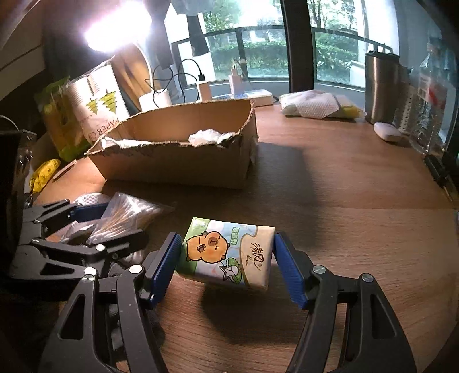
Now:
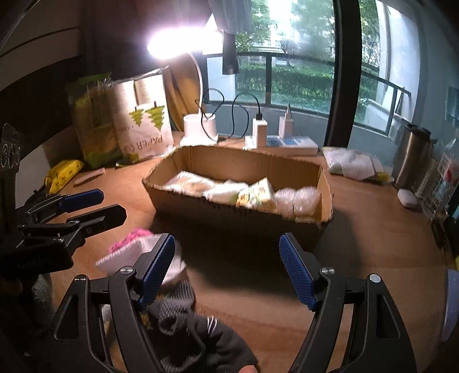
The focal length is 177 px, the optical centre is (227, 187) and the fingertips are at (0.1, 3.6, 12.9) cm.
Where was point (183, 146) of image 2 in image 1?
[128, 119]
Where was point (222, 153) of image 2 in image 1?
[158, 114]
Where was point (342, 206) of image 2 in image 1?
[296, 142]
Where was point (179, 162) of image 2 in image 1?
[124, 134]
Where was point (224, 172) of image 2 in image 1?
[165, 132]
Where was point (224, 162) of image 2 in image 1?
[163, 122]
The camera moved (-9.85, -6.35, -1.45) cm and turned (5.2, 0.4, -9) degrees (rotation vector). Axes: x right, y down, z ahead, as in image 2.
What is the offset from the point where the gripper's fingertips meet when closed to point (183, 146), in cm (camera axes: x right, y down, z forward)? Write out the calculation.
In image 1: (128, 119)
Lens distortion: too large to triangulate
Depth by eye ≈ 32.4 cm
Right of the camera ≈ -8.2 cm
Down from the camera ≈ -7.8 cm
From the fingertips = (right, down, depth) - fingertips = (-8.2, -7.8, 32.4) - (0.1, 3.6, 12.9) = (-8.3, -11.4, 19.5) cm
Would the fingertips close on that exact spot? no
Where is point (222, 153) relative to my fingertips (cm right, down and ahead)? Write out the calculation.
In image 1: (158, 114)
Lens distortion: too large to triangulate
Depth by eye ≈ 31.2 cm
Right of the camera = (x - centre x) × depth / focal length = (222 - 227) × 31.2 / 177 = -0.9 cm
Down from the camera = (y - centre y) × depth / focal length = (153 - 187) × 31.2 / 177 = -6.0 cm
From the fingertips = (right, down, depth) - fingertips = (-0.9, -6.0, 31.2) - (0.1, 3.6, 12.9) = (-1.0, -9.6, 18.3) cm
Would the fingertips close on that exact spot? no
